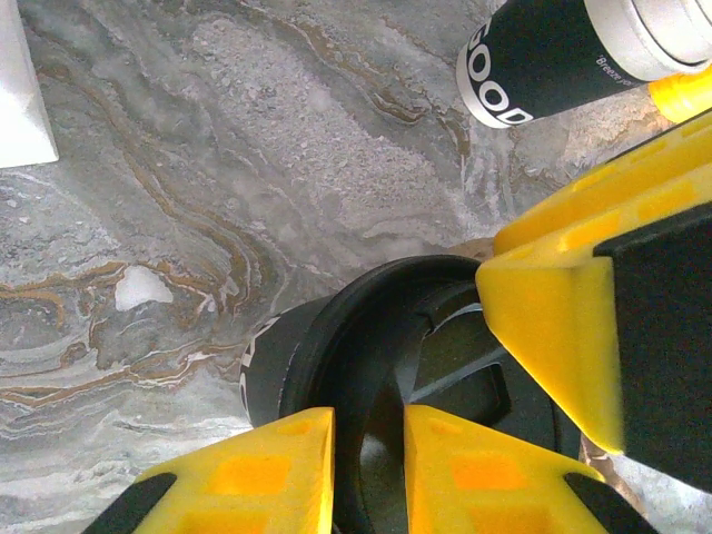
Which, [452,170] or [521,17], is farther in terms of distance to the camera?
[452,170]

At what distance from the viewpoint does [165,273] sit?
18.4cm

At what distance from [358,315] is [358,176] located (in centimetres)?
14.6

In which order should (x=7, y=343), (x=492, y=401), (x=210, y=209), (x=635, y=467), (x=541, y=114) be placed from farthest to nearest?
(x=635, y=467) > (x=541, y=114) > (x=210, y=209) > (x=7, y=343) > (x=492, y=401)

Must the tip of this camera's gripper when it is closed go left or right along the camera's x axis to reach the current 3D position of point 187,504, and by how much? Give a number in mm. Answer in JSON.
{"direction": "left", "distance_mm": 24}

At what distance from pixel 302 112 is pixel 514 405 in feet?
0.56

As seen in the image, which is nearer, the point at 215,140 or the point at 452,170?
the point at 215,140

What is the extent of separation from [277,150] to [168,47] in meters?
0.06

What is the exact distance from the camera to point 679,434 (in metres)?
0.06

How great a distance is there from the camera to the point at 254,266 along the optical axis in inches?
7.99

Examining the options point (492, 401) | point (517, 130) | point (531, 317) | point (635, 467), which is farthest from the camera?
point (635, 467)

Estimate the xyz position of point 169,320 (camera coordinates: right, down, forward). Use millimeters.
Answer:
(-81, 23, 184)

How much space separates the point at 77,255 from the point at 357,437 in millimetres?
143

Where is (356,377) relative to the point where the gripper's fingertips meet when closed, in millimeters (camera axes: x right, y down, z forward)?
(-2, -11, 1)

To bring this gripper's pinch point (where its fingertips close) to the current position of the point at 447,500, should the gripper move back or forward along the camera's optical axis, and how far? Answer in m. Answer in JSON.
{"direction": "back", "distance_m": 0.036}

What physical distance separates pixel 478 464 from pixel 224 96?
192 mm

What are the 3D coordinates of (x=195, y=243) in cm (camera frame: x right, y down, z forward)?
(-7.3, -1.1, 19.1)

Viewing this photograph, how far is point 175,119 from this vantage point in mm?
191

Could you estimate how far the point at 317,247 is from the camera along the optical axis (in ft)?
0.72

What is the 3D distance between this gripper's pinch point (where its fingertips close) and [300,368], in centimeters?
2.0

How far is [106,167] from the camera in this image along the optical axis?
0.18 m

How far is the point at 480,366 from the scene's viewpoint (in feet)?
0.36

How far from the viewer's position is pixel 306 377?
0.10 metres

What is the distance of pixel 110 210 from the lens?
17.6cm

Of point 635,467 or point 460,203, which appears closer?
point 460,203

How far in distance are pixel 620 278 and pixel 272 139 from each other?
0.598ft

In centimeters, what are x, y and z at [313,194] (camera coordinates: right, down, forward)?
(-2.4, -3.7, 22.1)
